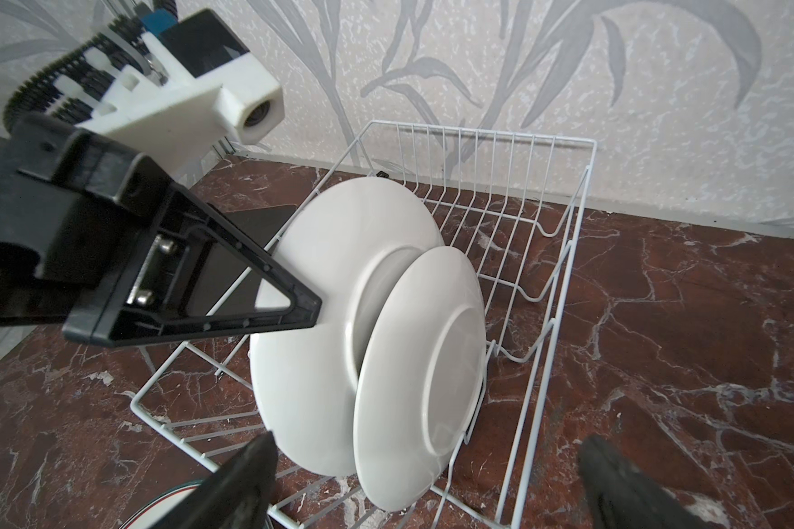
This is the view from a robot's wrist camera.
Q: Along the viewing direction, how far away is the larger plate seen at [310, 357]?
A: around 16.6 centimeters
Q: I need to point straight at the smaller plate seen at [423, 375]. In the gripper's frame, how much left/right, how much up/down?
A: right by 0.2 centimeters, down by 5.0 centimeters
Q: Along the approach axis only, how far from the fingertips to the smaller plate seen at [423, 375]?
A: around 8.0 centimeters
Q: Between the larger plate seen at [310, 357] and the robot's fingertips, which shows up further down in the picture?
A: the robot's fingertips
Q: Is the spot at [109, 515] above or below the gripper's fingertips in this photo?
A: below
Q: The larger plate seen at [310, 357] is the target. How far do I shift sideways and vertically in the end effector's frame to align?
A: left by 5.9 centimeters, down by 2.5 centimeters
